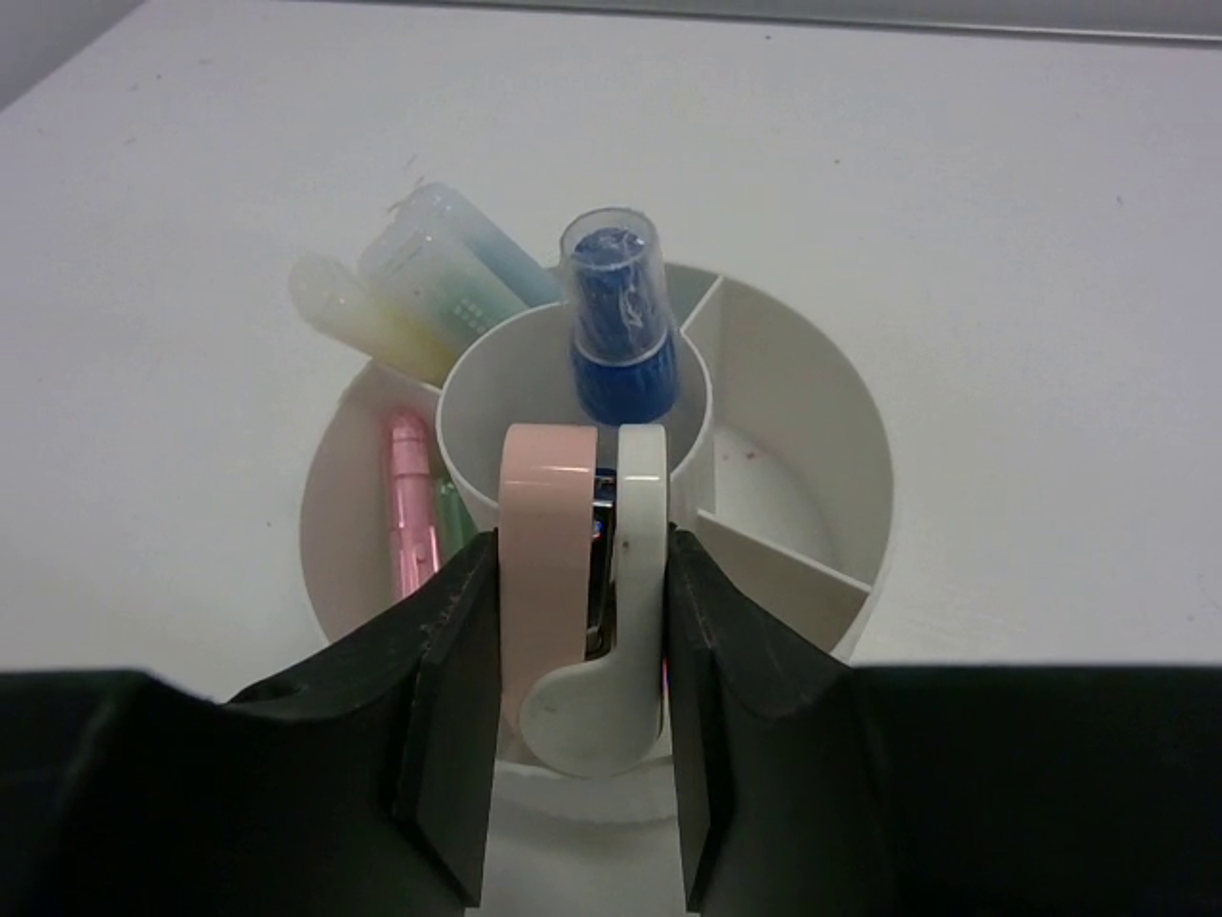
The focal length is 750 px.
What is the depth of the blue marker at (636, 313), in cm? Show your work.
True span ≈ 2.1 cm
Edges: (575, 321), (671, 310)
Span in the image = √((671 - 575)² + (321 - 310)²) = 97 px
Distance = focal length × true span / span in the image = 750 × 2.1 / 97 = 16.2 cm
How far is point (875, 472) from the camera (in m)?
0.193
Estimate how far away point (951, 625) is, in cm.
25.1
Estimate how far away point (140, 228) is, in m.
0.428
